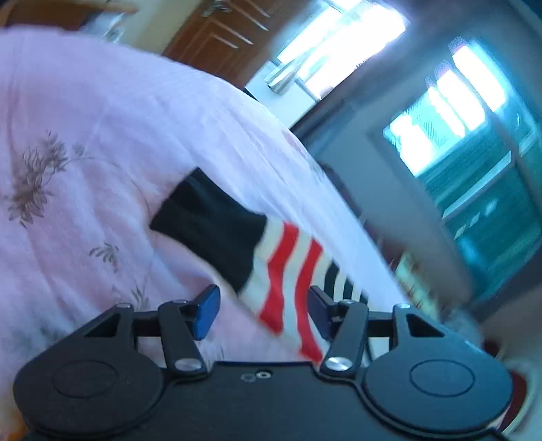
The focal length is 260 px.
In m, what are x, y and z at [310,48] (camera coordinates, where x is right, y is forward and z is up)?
(0.561, 2.891, 2.369)

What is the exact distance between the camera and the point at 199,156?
0.771ft

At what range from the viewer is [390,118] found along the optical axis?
62.51 inches

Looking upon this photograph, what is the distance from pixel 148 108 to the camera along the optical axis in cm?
21.2

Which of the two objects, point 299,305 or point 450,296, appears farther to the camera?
point 450,296

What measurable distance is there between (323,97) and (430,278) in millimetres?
1560

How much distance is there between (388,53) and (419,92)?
0.36 metres

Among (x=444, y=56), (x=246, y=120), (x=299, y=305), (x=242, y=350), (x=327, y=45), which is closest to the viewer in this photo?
(x=242, y=350)

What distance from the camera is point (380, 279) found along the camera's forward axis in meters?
0.44

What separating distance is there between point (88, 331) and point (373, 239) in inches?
67.48

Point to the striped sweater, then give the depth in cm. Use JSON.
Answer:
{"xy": [287, 272], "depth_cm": 22.9}

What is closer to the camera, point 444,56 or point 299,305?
point 299,305

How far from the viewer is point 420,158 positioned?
1.67 metres

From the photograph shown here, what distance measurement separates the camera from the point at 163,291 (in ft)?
0.44

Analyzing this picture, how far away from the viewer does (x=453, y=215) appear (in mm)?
1525

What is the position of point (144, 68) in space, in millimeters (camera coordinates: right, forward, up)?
(-156, 247, 192)

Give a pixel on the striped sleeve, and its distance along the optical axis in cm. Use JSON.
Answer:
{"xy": [270, 258], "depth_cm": 22.2}

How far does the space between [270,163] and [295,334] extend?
0.784 feet

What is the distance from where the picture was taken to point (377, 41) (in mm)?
2619

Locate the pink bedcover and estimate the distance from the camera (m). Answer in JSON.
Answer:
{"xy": [82, 134], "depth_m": 0.135}
